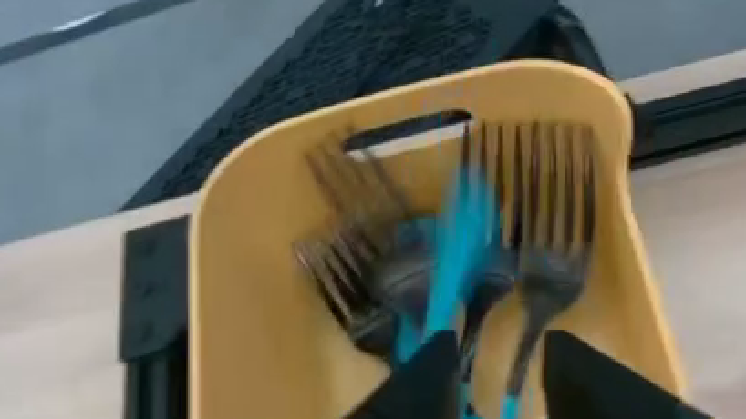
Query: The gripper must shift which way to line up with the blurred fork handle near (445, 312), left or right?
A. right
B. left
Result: B
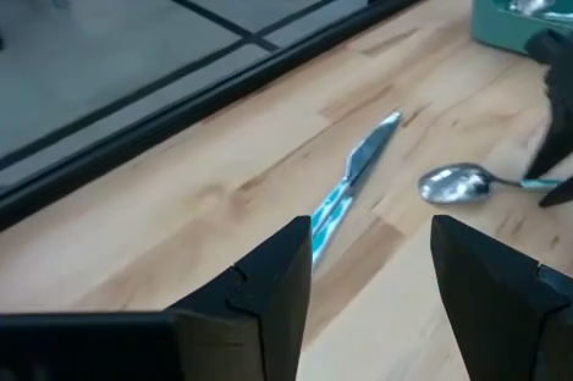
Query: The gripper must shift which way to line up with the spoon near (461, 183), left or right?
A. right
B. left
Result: A
